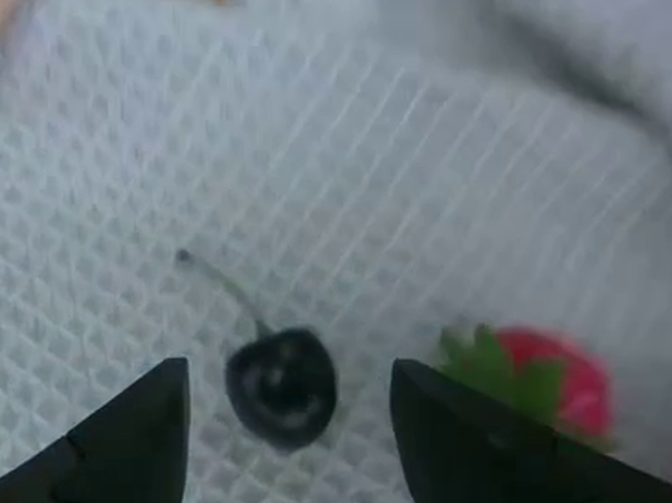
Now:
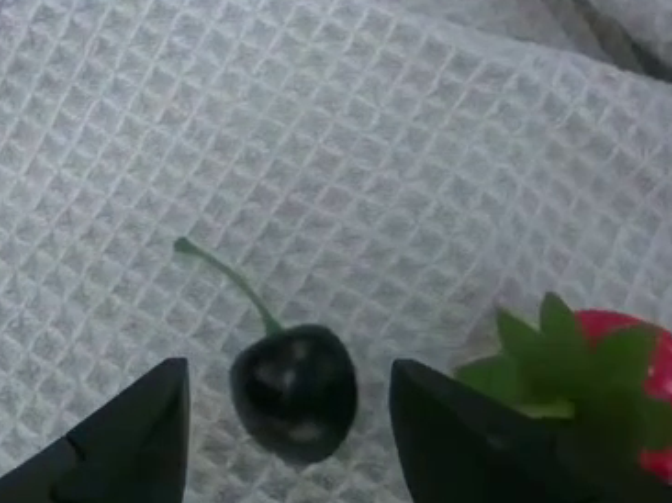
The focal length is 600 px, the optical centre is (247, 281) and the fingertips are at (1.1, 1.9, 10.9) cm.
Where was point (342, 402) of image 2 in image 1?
[324, 396]
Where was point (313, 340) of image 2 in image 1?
[298, 342]
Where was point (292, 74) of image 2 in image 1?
[283, 103]
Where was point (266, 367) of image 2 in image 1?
[257, 365]
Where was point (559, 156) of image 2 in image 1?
[518, 183]
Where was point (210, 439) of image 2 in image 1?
[207, 430]
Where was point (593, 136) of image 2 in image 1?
[550, 162]
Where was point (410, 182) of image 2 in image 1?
[386, 202]
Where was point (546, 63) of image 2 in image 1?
[508, 95]
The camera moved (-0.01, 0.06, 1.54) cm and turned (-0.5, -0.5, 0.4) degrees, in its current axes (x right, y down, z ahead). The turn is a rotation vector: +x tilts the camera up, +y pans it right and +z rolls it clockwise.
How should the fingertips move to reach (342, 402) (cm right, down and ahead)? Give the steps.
Match in image 1: (324, 396)
Lens distortion: small
Without the rotation = (324, 396) rotated by (0.5, 0.5, -0.4) degrees = (330, 390)
Parallax in x = 330 - 342 = -12 px
Pixels from centre = 330 - 247 = 83 px
Depth = (focal length · move right - pixels from centre · move ahead) / parallax = (600 · (-0.01) - 83 · 1.54) / (-12) = (-6 - 127.82) / (-12) = -133.82 / (-12) = 11.2 cm
Right of the camera = (x - centre x) · depth / focal length = (342 - 247) · 11.2 / 600 = 1.8 cm
Down from the camera = (y - centre y) · depth / focal length = (402 - 281) · 11.2 / 600 = 2.3 cm
Offset = (right, down, depth) - fingertips = (1.8, 2.3, 11.2) - (1.1, 1.9, 10.9) = (0.7, 0.4, 0.3) cm
Would closing now pinch that exact spot? yes
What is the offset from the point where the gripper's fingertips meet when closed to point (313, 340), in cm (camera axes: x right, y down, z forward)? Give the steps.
Match in image 1: (298, 342)
Lens distortion: small
Without the rotation = (298, 342) rotated by (0.5, 0.5, -0.4) degrees = (304, 336)
Parallax in x = 304 - 313 = -9 px, too small to triangulate
Estimated depth ≈ 11.6 cm
Right of the camera = (x - centre x) · depth / focal length = (313 - 247) · 11.6 / 600 = 1.3 cm
Down from the camera = (y - centre y) · depth / focal length = (340 - 281) · 11.6 / 600 = 1.1 cm
Offset = (right, down, depth) - fingertips = (1.3, 1.1, 11.6) - (1.1, 1.9, 10.9) = (0.2, -0.8, 0.7) cm
Would closing now pinch that exact spot? maybe
